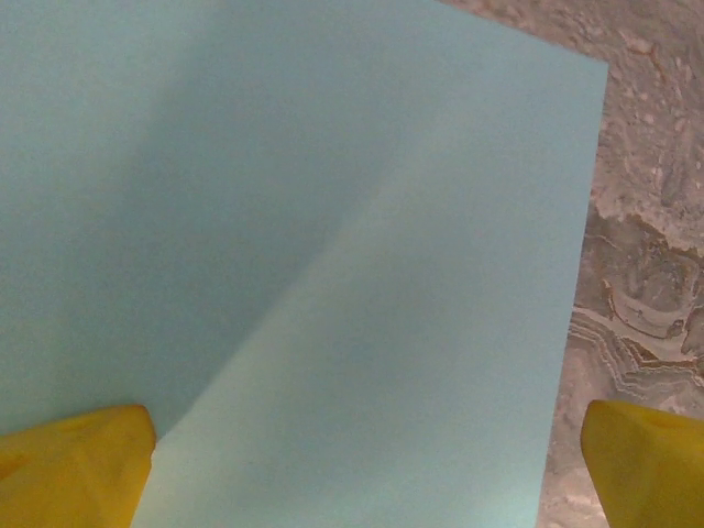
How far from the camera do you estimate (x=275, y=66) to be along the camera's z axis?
9.5cm

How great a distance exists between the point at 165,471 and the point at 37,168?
0.224 ft

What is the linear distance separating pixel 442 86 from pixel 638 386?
0.426 feet

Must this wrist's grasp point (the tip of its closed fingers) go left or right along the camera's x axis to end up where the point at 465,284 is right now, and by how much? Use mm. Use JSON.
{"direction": "right", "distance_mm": 29}

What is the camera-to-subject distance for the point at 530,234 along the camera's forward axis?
12.8cm

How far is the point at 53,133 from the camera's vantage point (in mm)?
81

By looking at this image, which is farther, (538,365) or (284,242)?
(538,365)

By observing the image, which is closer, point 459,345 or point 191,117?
point 191,117

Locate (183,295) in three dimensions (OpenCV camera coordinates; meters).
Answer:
(-0.038, 0.007, 0.093)

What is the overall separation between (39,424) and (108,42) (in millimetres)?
77

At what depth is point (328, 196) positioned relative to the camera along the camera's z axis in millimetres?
103

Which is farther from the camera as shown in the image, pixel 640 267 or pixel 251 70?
pixel 640 267

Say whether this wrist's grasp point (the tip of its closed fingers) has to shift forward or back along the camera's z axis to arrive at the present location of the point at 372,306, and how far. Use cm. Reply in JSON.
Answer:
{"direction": "forward", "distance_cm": 1.8}

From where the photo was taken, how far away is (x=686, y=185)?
0.501ft

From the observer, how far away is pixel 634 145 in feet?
0.459

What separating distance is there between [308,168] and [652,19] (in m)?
0.125

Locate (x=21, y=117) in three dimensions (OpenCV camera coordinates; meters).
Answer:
(-0.062, -0.027, 0.079)

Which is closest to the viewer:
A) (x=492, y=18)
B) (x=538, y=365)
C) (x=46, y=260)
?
(x=46, y=260)

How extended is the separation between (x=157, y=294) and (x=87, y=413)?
0.028 meters

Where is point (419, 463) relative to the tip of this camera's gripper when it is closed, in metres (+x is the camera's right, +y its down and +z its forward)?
(0.016, 0.022, 0.030)

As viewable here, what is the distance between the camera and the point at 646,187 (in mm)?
145

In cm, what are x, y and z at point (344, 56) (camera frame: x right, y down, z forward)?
(-0.3, -4.9, 10.1)

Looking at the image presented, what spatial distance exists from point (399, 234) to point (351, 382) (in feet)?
0.131

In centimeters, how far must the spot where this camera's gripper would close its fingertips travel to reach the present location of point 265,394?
2.5

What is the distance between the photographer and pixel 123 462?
84 millimetres

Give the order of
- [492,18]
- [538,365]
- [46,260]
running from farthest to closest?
[538,365] > [492,18] > [46,260]

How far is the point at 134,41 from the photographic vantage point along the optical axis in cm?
8.4
